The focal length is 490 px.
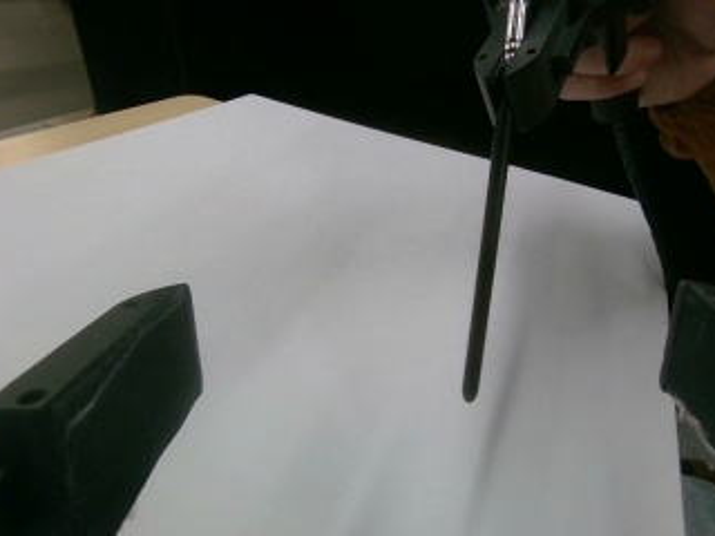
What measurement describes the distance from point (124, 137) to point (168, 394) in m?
0.462

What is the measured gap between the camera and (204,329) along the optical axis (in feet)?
0.873

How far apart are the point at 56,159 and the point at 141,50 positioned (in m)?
1.047

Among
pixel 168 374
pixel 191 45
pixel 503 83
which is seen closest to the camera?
pixel 168 374

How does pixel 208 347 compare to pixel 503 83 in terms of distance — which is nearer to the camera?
pixel 503 83

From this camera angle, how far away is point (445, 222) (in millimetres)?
398

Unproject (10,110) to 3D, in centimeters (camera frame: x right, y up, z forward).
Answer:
(-101.8, 46.2, 146.6)

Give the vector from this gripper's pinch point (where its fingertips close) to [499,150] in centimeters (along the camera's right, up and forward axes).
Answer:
(3.2, 4.7, 4.7)

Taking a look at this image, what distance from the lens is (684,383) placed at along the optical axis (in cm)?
7.8

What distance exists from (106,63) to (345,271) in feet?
4.043

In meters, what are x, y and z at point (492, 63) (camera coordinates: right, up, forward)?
(0.044, 0.066, 0.153)

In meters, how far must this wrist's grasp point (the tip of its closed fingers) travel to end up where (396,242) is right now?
0.254

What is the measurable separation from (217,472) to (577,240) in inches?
13.02

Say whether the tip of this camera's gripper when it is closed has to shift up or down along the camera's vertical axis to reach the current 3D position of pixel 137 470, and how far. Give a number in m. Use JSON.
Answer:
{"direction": "down", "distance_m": 0.021}

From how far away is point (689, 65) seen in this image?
0.760 ft

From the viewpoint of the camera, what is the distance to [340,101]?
1.163m

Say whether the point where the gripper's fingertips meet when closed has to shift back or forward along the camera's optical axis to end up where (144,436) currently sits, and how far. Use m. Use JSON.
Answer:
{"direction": "back", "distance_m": 0.043}

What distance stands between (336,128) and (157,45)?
3.321 feet

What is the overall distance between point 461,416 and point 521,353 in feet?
0.214

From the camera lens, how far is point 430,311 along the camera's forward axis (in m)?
0.300

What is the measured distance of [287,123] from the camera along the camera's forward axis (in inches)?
21.59

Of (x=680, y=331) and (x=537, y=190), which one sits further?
(x=537, y=190)

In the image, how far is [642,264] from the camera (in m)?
0.375

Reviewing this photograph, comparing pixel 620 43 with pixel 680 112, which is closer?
pixel 620 43

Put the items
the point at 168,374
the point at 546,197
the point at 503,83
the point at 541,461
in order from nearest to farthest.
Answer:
the point at 168,374, the point at 503,83, the point at 541,461, the point at 546,197

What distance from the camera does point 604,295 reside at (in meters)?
0.334

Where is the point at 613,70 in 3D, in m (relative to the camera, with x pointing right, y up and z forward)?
(0.104, 0.081, 0.191)
